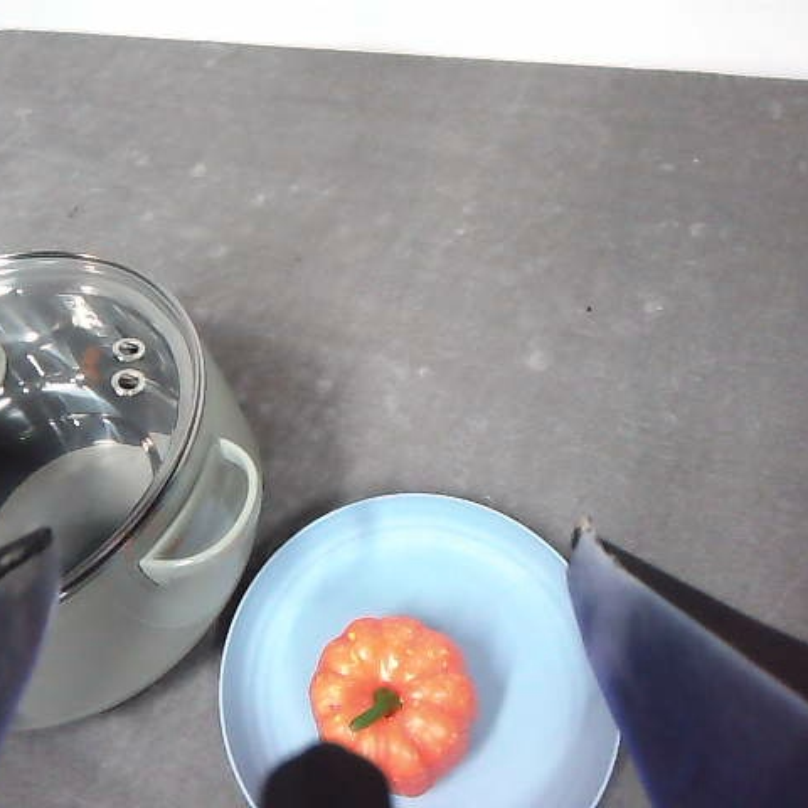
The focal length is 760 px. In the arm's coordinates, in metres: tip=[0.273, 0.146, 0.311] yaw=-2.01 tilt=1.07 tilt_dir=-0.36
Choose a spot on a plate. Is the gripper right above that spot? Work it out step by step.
Plate: at (504, 591)
Where the gripper would land: below the image
Offset right in the image: about 0.068 m
Offset up in the image: about 0.123 m
Image right, in the arm's axes = (cos(yaw), sin(yaw)) = (cos(-2.01), sin(-2.01)) = (-0.425, -0.905)
Image up, in the arm's axes = (-sin(yaw), cos(yaw)) = (0.905, -0.425)
Move = offset right * image right + offset up * image up = 0.068 * (-0.425, -0.905) + 0.123 * (0.905, -0.425) = (0.082, -0.114) m
New position = tip + move = (0.273, 0.146) + (0.082, -0.114) = (0.355, 0.032) m
Length of the move = sqrt(0.082^2 + (-0.114)^2) = 0.140 m
Lined up (within 0.02 m)? 0.140 >= 0.02, so no
